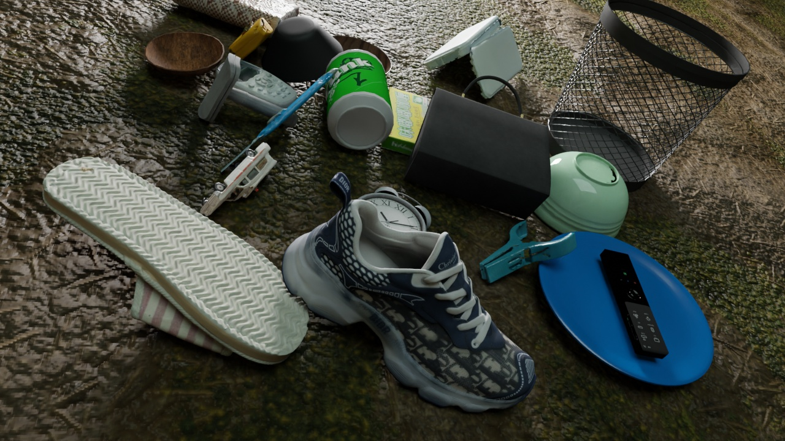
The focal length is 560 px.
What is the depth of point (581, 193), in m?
0.758
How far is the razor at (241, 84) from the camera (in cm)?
72.3
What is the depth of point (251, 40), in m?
0.818
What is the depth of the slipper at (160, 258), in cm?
50.8
